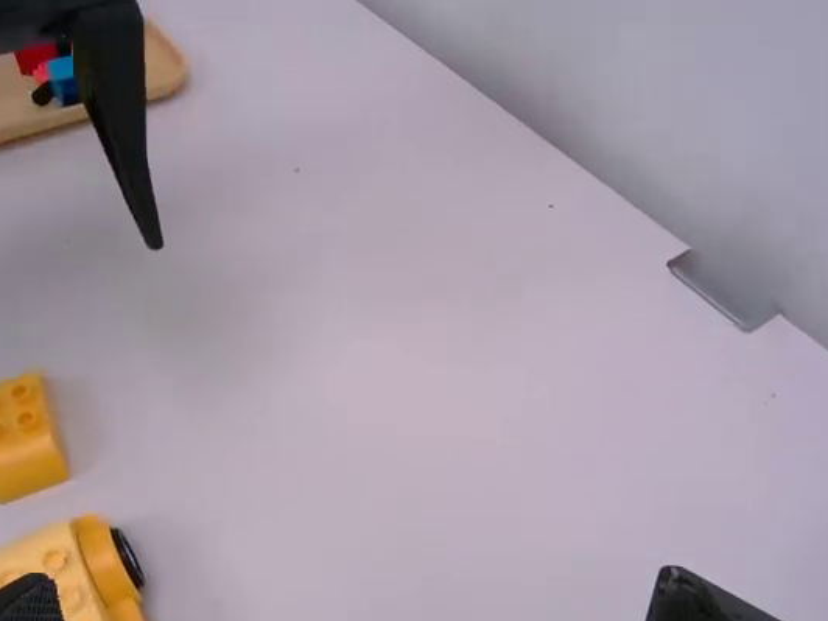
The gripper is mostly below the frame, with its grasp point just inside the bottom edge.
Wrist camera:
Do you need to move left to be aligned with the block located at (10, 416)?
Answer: yes
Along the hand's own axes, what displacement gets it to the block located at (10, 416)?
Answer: 6.1 in left / 2.4 in down / 6.7 in forward
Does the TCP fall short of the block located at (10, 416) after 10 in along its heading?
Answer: no
